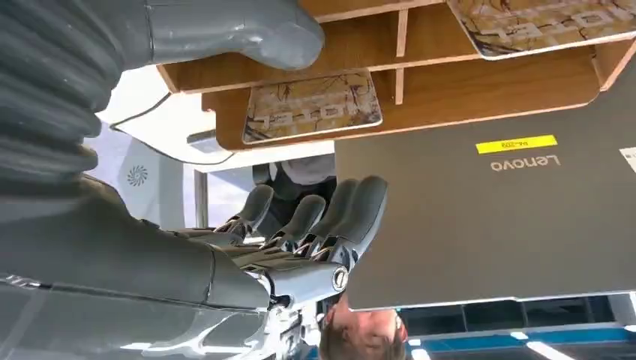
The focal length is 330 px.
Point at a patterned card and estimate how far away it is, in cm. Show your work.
Position in the image: (311, 105)
Edges: (246, 116), (376, 97)
Span in the image = sqrt((376 - 246)**2 + (116 - 97)**2) = 131 px
Real span ~ 5.5 cm
Distance from the camera = focal length * real span / span in the image = 330 * 5.5 / 131 = 13.9 cm
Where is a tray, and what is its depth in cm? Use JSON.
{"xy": [397, 56], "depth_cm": 14.3}
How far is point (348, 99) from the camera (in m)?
0.134
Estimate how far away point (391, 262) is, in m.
0.277
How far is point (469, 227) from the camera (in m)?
0.282
